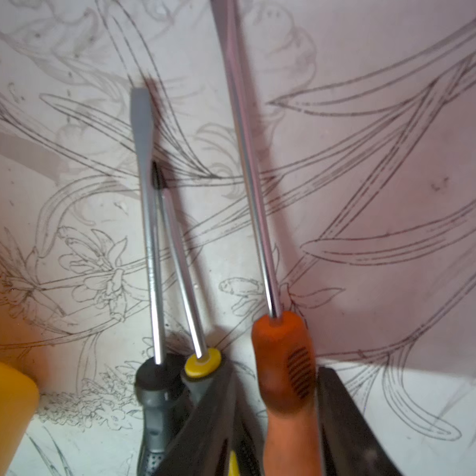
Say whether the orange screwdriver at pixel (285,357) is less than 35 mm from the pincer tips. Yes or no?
Yes.
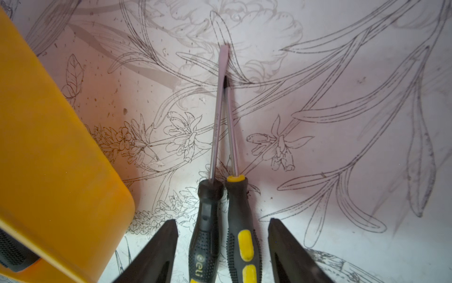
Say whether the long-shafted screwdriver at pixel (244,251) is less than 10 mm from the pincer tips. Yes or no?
No.
